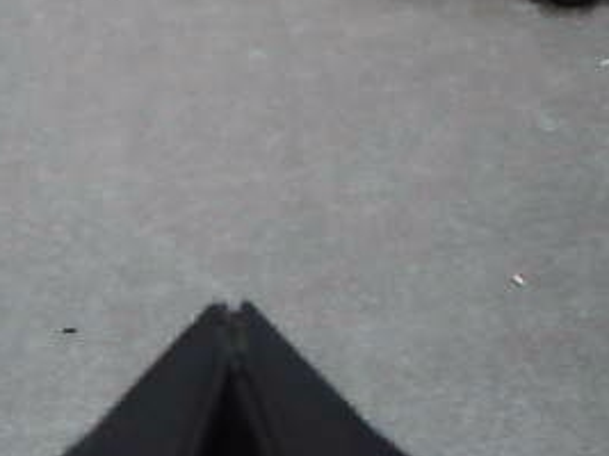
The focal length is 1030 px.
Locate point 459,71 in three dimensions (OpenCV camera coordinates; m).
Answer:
(0.060, -0.061, 0.404)

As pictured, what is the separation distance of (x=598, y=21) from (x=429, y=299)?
7.16 inches

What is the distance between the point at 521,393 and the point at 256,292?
81 millimetres

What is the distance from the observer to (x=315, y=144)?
14.60 inches

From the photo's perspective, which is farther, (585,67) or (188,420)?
(585,67)

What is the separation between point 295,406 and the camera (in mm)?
102

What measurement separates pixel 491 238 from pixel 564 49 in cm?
12.3

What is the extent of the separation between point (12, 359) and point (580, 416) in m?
0.153

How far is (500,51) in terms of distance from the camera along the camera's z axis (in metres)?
0.414

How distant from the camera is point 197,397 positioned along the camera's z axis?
10.3 cm

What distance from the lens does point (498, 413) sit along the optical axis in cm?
27.2

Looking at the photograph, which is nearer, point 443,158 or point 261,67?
point 443,158

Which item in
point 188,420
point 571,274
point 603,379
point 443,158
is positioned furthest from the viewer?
point 443,158

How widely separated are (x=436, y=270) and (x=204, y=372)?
212mm

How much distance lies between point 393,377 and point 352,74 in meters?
0.160

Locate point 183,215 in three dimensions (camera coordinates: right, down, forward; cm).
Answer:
(-4.0, -0.4, 34.2)

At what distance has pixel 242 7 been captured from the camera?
459 mm

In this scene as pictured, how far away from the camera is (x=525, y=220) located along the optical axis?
0.331 m

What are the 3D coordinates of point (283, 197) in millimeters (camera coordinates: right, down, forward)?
(-7, -10, 347)

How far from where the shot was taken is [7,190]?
35.8 centimetres

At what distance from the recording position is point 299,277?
31.6cm

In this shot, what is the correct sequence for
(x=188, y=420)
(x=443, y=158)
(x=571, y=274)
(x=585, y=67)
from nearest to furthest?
(x=188, y=420) < (x=571, y=274) < (x=443, y=158) < (x=585, y=67)

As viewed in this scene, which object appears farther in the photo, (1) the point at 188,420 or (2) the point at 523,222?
(2) the point at 523,222
